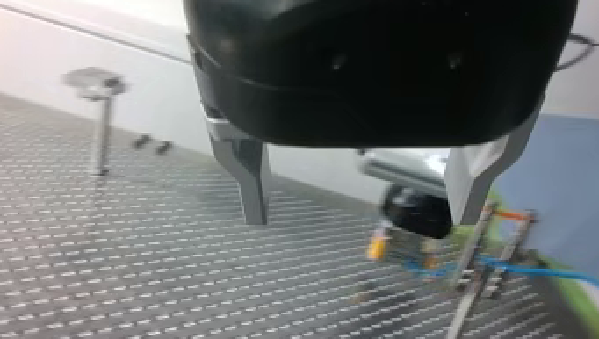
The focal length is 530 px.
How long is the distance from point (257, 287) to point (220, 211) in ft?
0.468

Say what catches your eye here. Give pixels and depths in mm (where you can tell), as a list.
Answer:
- clip post (476,260): 331 mm
- cable (573,278)

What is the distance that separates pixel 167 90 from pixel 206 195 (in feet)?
2.031

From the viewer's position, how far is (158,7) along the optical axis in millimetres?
1336

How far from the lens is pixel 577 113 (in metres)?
1.305

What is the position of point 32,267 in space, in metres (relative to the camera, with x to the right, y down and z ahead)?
(-0.202, 0.075, 0.411)

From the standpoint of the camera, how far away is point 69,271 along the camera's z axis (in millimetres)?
419

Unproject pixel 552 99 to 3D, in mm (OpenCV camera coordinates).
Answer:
(614, -171, 1289)

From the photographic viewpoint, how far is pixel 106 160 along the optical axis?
0.633 metres

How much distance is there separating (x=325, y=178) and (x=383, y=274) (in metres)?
0.651

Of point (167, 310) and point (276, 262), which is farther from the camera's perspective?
point (276, 262)

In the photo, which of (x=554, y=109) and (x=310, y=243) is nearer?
(x=310, y=243)

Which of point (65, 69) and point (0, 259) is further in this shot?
point (65, 69)

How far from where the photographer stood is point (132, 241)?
484mm

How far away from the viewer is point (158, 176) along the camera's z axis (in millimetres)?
636

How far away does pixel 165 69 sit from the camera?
1.167 meters

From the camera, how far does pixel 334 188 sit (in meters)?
1.205

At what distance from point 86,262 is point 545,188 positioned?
0.858 metres
